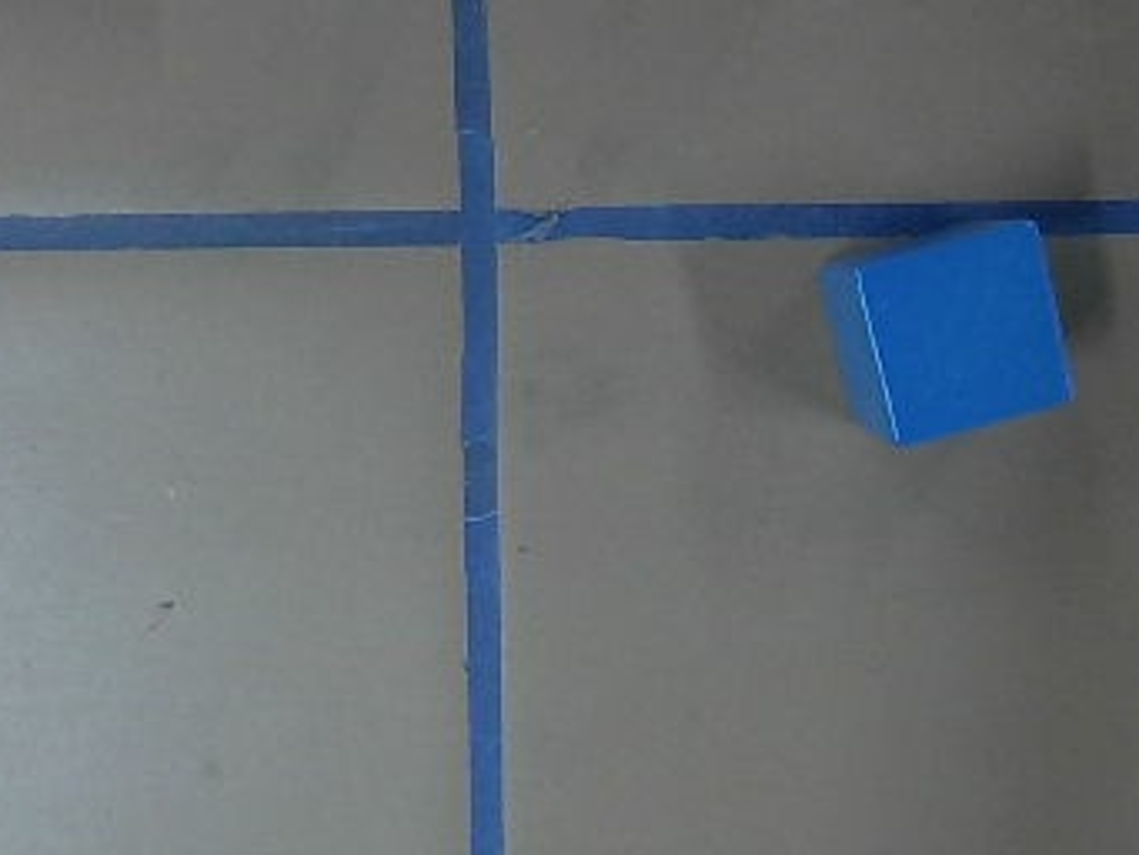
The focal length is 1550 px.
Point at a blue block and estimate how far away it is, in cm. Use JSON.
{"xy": [950, 338], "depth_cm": 40.4}
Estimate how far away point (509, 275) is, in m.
0.45
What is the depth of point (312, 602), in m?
0.46
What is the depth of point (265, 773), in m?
0.47
